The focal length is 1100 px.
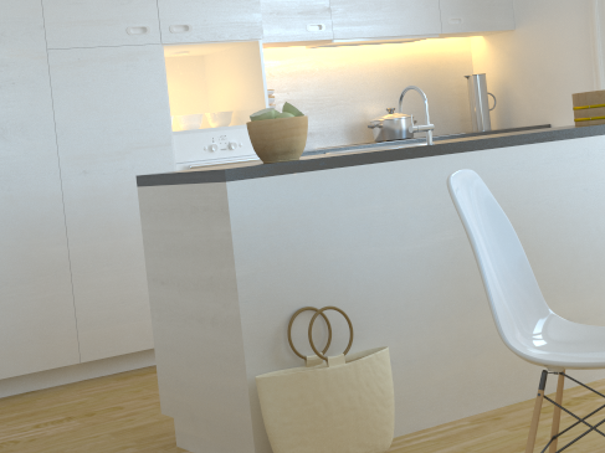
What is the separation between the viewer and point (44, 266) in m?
4.91

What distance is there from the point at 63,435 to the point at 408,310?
1.39 m

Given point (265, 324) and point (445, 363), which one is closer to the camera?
point (265, 324)

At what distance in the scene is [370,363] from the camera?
351cm

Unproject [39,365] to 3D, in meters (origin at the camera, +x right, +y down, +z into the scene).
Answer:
(-1.18, 0.63, 4.90)

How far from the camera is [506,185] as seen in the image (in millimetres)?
4042

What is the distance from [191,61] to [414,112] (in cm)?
162

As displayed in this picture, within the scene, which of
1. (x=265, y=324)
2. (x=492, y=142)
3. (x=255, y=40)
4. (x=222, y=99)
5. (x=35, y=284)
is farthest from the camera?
(x=222, y=99)

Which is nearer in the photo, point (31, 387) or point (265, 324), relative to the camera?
point (265, 324)

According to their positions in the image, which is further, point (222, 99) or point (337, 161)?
point (222, 99)

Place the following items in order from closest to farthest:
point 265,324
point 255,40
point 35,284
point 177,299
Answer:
1. point 265,324
2. point 177,299
3. point 35,284
4. point 255,40

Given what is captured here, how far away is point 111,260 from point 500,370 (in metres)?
1.95

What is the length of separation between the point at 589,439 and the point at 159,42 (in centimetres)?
277

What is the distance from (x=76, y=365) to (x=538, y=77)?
133 inches

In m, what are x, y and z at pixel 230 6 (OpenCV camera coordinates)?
(-0.36, -1.11, 5.48)

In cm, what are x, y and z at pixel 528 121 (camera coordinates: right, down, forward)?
(138, -65, 693)

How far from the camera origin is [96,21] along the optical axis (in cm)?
505

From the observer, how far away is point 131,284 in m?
5.16

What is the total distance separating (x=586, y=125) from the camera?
4.44m

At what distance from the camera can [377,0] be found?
6282mm

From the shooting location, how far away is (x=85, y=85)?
5.02m

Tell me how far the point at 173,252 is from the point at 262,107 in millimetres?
2095

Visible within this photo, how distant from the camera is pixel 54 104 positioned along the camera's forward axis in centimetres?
493
